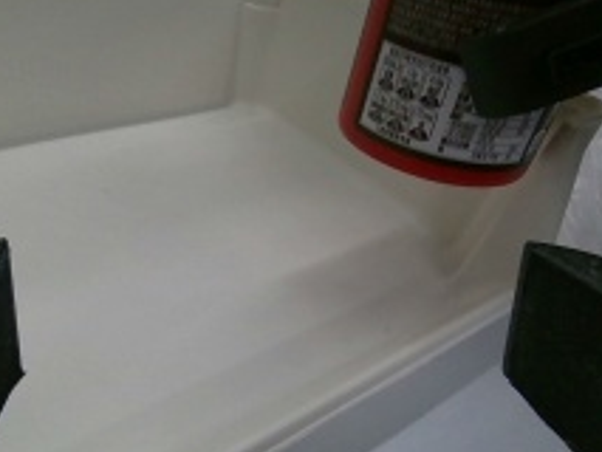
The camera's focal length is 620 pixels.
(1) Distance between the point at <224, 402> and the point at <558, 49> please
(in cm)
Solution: 13.4
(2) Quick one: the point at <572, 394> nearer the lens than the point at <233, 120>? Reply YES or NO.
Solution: YES.
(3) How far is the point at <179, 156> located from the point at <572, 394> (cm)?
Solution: 23.4
